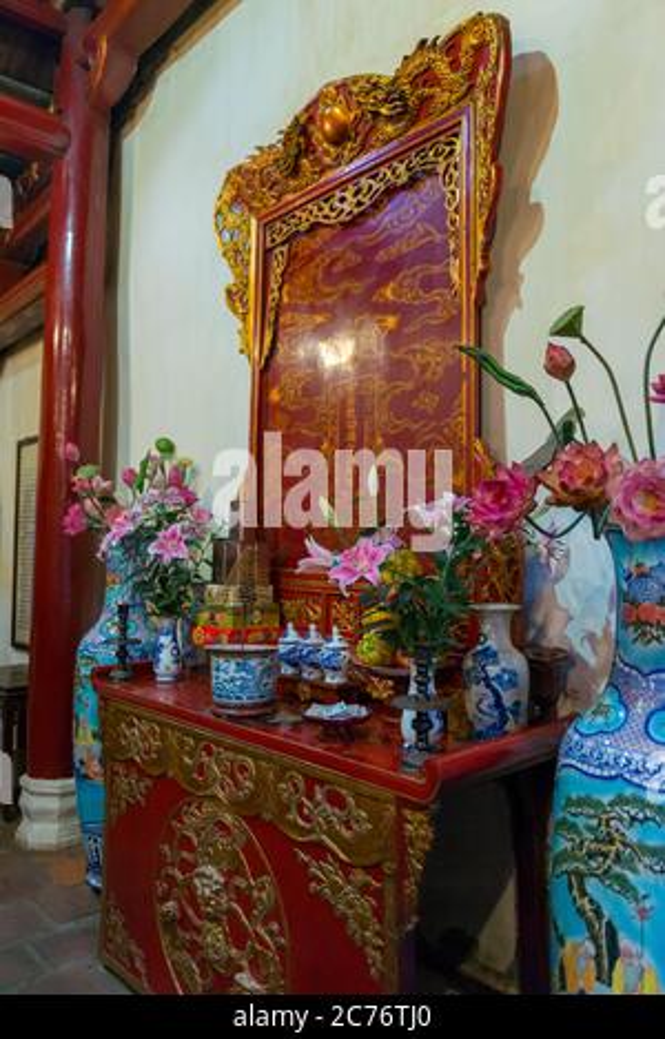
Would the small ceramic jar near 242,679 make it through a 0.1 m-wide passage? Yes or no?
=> No
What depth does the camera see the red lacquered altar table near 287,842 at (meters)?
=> Looks like 2.367 m.
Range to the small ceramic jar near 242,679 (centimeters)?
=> 259.1 cm or so.
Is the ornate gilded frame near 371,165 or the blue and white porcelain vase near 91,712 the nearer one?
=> The ornate gilded frame is nearer the lens.
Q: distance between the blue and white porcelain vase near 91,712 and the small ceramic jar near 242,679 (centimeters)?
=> 130.4 cm
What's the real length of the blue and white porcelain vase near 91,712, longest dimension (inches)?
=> Somewhere around 53.4 in.
